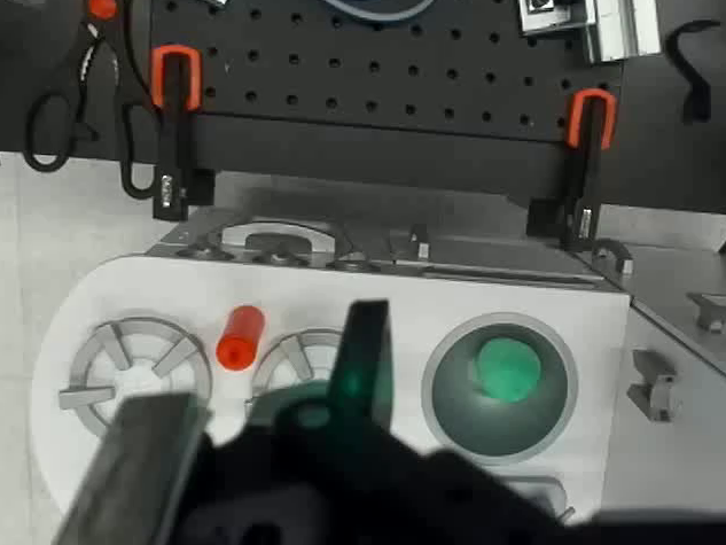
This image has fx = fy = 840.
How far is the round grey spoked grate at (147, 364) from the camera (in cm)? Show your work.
Real size ≈ 14.2 cm
Edge pixels: (59, 394), (200, 347)
Size in the image = sqrt((200 - 59)^2 + (394 - 347)^2) = 149 px
Depth = focal length * real size / size in the image = 840 * 14.2 / 149 = 80.1 cm
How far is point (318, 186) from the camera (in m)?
1.255
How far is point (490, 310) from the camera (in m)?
0.821
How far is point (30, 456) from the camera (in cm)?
127.4
